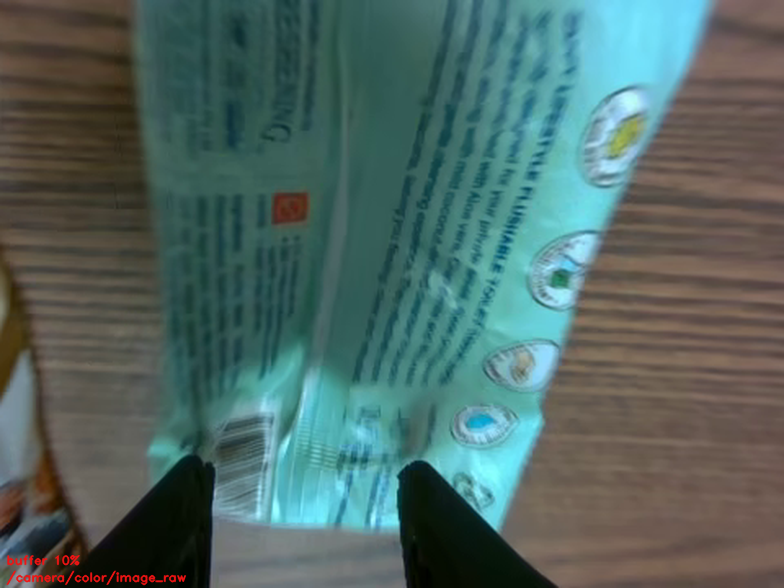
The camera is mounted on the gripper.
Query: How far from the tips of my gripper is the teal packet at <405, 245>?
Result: Measured from the fingertips, the teal packet at <405, 245> is 4.7 centimeters away.
